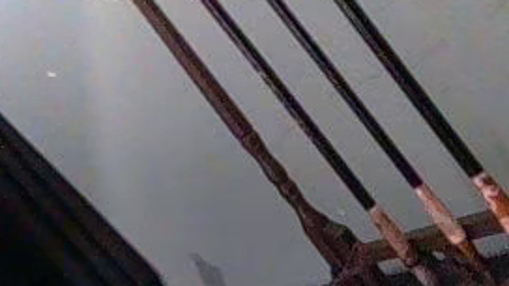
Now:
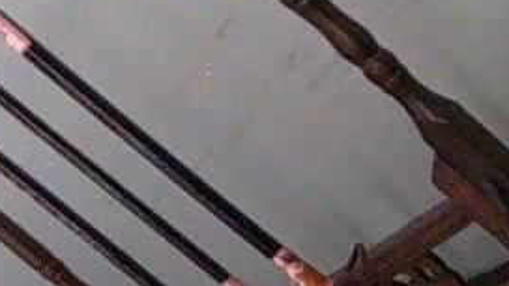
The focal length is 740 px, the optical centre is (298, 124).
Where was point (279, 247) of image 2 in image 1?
[481, 170]
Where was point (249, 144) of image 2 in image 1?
[437, 67]
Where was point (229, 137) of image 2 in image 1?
[419, 56]
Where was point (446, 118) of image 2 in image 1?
out of view
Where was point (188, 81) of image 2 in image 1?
out of view
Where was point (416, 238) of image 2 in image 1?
out of view
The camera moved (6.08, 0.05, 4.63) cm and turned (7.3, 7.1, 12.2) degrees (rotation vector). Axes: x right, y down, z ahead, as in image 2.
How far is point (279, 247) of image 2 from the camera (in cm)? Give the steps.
Match in image 1: (481, 170)
Lens distortion: small
With the camera's turn undone = (481, 170) rotated by (-7.3, -7.1, -12.2) degrees = (404, 233)
Parallax in x = 404 − 279 = 125 px
Pixels from centre = 404 − 298 = 106 px
Depth = (focal length × move right − pixels from centre × move ahead) / parallax = (740 × 6.08 − 106 × 4.63) / 125 = (4499.2 − 490.78) / 125 = 4008.42 / 125 = 32.1 cm
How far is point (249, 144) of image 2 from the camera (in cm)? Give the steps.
Match in image 1: (437, 67)
Lens distortion: small
With the camera's turn undone = (437, 67) rotated by (-7.3, -7.1, -12.2) degrees = (339, 143)
Parallax in x = 339 − 249 = 90 px
Pixels from centre = 339 − 298 = 41 px
Depth = (focal length × move right − pixels from centre × move ahead) / parallax = (740 × 6.08 − 41 × 4.63) / 90 = (4499.2 − 189.83) / 90 = 4309.37 / 90 = 47.9 cm
